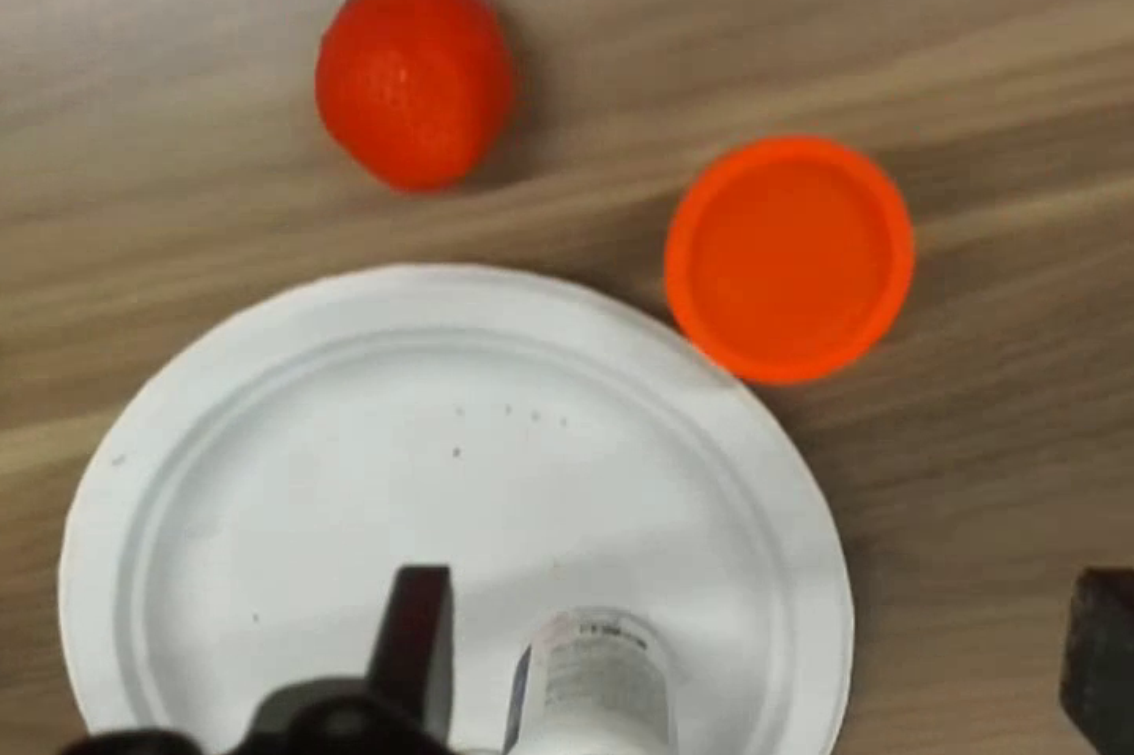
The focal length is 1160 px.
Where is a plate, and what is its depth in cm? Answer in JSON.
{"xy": [320, 489], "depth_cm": 32.4}
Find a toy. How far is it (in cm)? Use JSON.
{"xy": [415, 84], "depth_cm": 24.4}
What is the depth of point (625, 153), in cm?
28.9
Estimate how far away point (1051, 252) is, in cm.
29.1
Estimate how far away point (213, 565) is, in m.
0.335
